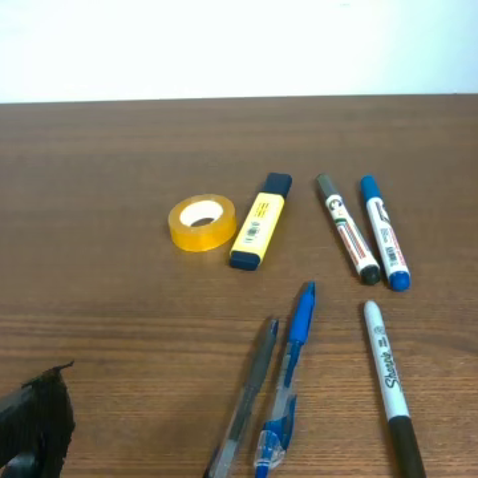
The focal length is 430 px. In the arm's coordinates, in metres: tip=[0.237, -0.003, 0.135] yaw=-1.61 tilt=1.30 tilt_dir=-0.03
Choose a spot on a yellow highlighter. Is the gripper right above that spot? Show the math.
Yellow highlighter: pixel (258, 226)
Going straight down, the gripper lands: below the picture
Gap right in the picture ≈ -0.025 m
Gap up in the picture ≈ 0.226 m
Picture right, in the arm's axes = (cos(yaw), sin(yaw)) = (cos(-1.61), sin(-1.61)) = (-0.039, -0.999)
Picture up, in the arm's axes = (-sin(yaw), cos(yaw)) = (0.999, -0.039)
Move = gap right * picture right + gap up * picture up = -0.025 * (-0.039, -0.999) + 0.226 * (0.999, -0.039) = (0.227, 0.016) m
Target = tip + move = (0.237, -0.003) + (0.227, 0.016) = (0.464, 0.013) m
Distance to move = sqrt(0.227^2 + 0.016^2) = 0.228 m
Lined up (within 0.02 m)? 0.228 >= 0.02, so no
